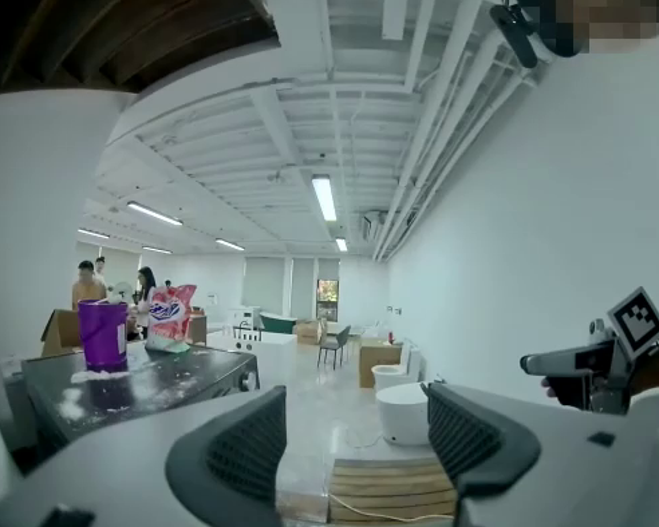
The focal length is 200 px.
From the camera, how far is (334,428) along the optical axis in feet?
5.291

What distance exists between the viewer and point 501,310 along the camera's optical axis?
3.064 feet

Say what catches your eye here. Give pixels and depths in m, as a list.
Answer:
- bare beamed ceiling (276,117): 1.470 m

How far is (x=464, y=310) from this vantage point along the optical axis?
4.613ft

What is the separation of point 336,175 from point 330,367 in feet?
10.267

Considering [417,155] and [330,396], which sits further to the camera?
[330,396]

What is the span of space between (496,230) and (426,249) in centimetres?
143.6

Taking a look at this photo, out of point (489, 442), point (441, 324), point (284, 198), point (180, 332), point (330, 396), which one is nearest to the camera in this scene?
point (489, 442)

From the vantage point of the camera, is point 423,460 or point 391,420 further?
point 391,420

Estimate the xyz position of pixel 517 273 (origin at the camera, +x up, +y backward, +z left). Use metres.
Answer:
(-0.029, -0.826, -1.023)

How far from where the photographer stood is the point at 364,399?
2197 millimetres

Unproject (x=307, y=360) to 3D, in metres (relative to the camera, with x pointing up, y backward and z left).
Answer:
(-1.925, -3.746, 0.477)

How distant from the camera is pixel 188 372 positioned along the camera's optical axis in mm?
443

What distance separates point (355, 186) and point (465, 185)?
150.3 cm

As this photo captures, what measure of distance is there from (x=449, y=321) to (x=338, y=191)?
2178 millimetres

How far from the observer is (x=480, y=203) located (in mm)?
1241

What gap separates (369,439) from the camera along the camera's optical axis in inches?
55.82

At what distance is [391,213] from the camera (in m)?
2.583
